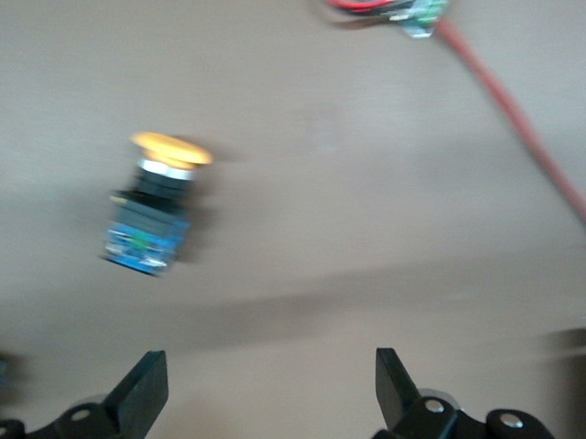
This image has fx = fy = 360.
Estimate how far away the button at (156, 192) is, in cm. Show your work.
Physical size: about 8.2 cm
Opposite edges: (130, 268), (176, 137)
Size in pixels = sqrt((176 - 130)^2 + (268 - 137)^2) = 139 px
Distance from the camera = focal length * physical size / size in pixels = 360 * 8.2 / 139 = 21.2 cm
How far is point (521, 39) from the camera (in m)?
0.218
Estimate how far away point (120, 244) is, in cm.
20.3
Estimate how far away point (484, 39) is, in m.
0.217
